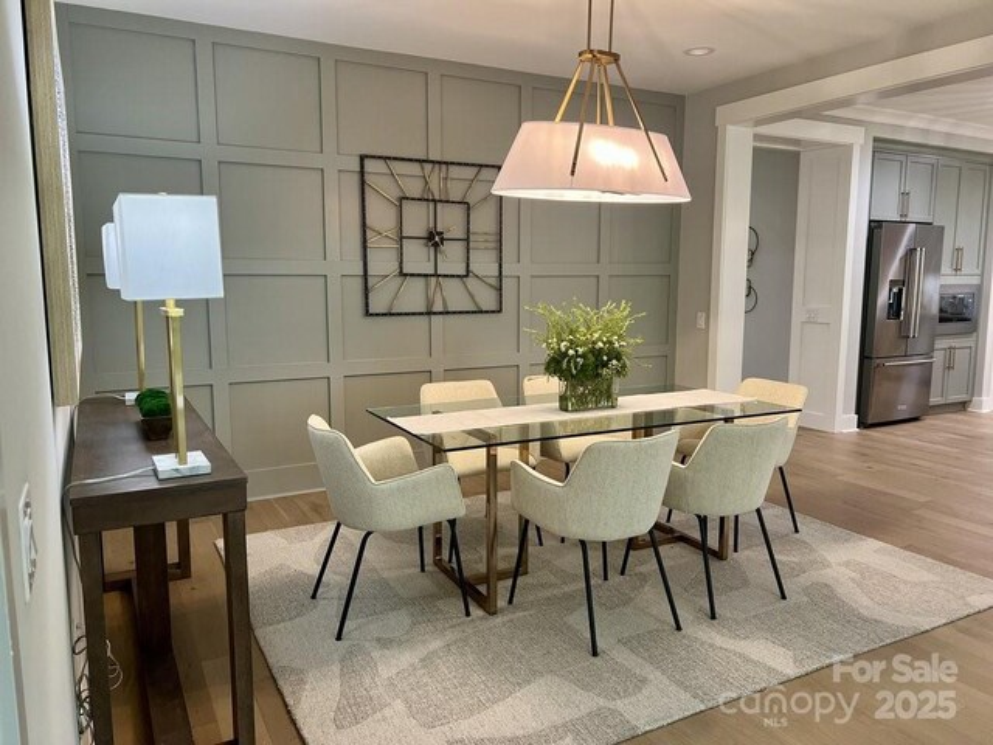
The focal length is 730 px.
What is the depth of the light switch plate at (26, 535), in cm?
93.0
